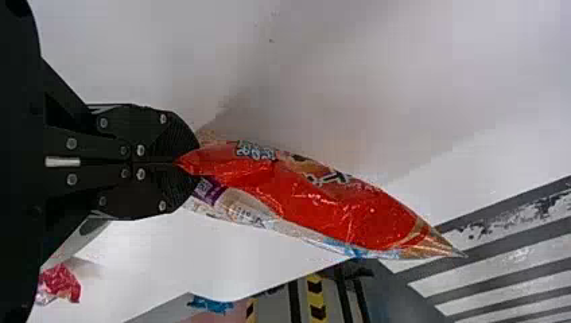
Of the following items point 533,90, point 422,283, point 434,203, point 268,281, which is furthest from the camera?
point 422,283

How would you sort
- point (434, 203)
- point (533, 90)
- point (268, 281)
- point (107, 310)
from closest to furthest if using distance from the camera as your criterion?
point (533, 90), point (434, 203), point (268, 281), point (107, 310)

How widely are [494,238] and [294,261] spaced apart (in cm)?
232.2

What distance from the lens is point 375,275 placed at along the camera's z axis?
2503 millimetres

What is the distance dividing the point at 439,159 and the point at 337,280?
6.829 feet

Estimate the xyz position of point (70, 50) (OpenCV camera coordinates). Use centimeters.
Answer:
(-17.5, -8.8, 23.1)

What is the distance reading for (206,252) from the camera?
1.488ft

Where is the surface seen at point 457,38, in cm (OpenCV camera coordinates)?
(13.6, -9.9, 23.6)

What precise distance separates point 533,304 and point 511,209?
2.68 m

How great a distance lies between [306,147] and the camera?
317mm

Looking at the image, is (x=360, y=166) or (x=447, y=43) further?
(x=360, y=166)

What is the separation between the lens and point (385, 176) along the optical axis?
0.36 m

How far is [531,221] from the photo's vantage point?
2.04 m

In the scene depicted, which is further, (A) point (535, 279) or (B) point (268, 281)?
(A) point (535, 279)

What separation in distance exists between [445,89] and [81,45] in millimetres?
313

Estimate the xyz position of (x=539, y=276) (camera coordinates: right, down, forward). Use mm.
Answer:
(2438, 1140, 2840)

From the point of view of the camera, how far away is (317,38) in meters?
0.23

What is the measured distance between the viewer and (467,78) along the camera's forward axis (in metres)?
0.27

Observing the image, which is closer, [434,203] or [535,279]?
[434,203]

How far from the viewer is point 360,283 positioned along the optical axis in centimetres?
249.3

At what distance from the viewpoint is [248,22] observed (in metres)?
0.22

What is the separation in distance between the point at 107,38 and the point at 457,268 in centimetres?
301.2

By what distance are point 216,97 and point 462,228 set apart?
223.1cm
